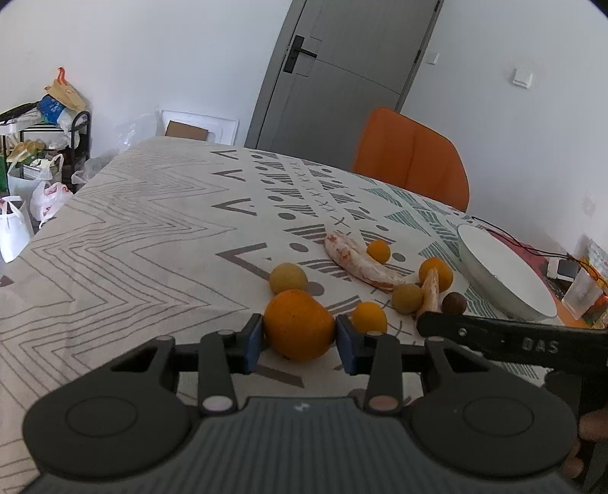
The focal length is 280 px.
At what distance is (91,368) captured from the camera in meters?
0.105

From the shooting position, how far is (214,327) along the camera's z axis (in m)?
0.156

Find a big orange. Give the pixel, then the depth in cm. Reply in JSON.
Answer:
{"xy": [298, 330], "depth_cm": 13.4}

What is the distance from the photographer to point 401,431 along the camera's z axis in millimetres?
49

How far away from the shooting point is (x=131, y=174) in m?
0.265

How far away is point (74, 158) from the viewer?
1115 millimetres

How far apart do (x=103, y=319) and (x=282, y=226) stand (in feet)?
0.588

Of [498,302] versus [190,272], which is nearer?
[190,272]

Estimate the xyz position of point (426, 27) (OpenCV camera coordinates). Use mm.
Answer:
(799, -1450, 1234)

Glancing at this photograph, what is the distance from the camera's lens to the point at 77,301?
0.420ft

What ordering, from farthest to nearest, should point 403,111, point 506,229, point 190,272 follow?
point 403,111 > point 506,229 > point 190,272

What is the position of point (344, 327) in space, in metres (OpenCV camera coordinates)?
(0.020, 0.033, 0.126)

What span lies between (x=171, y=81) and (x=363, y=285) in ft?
5.141

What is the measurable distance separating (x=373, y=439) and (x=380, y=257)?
232 mm

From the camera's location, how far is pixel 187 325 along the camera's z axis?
0.490 ft

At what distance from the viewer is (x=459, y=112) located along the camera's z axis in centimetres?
113.3

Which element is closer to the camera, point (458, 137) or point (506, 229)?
point (506, 229)

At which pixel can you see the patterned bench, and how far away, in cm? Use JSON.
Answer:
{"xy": [133, 247], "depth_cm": 18.0}

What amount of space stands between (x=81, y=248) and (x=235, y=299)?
123 mm
